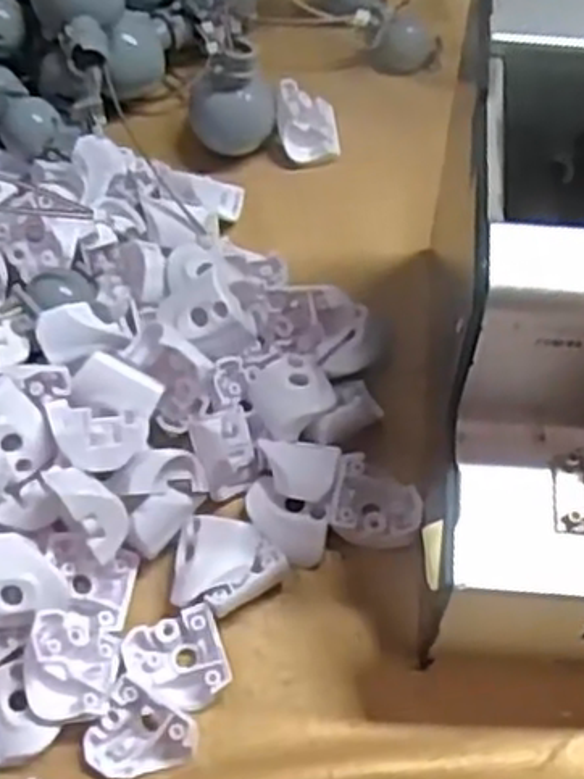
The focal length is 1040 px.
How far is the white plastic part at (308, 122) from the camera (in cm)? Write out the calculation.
Endpoints: (295, 81), (295, 165)
True size ≈ 3.7 cm
Apparent size = 165 - 81 = 84 px
Depth = focal length · true size / apparent size = 1040 · 3.7 / 84 = 45.8 cm
